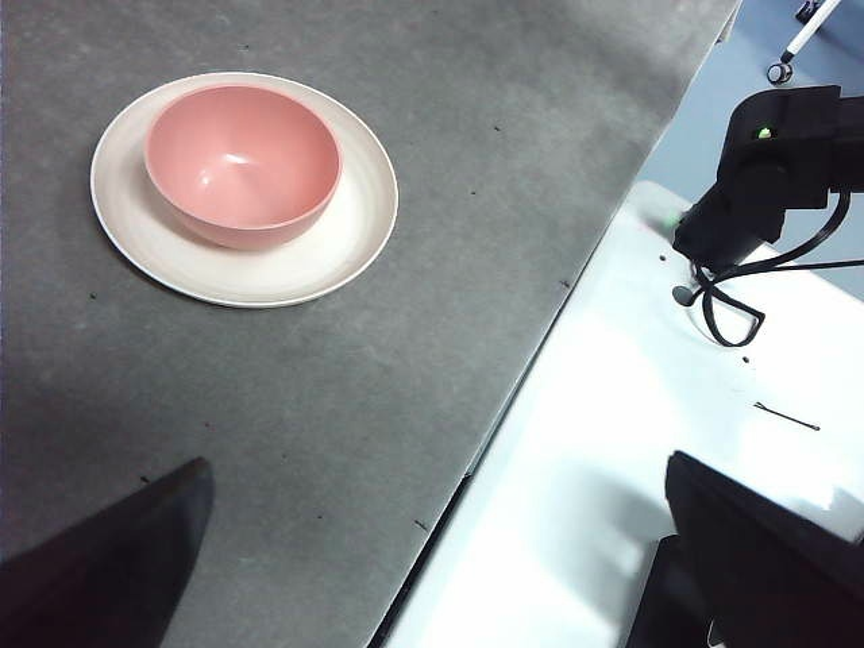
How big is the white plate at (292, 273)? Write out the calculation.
Physical size ≈ 20.1 cm
Edge pixels: (91, 190), (396, 190)
Apparent size = 396 - 91 = 305 px
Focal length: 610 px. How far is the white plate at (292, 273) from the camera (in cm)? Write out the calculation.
Distance = focal length · physical size / apparent size = 610 · 20.1 / 305 = 40.2 cm
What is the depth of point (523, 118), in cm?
55.4
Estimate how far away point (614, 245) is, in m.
0.507
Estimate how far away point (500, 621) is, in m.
0.354
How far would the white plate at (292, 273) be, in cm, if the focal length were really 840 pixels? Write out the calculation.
Distance = focal length · physical size / apparent size = 840 · 20.1 / 305 = 55.4 cm
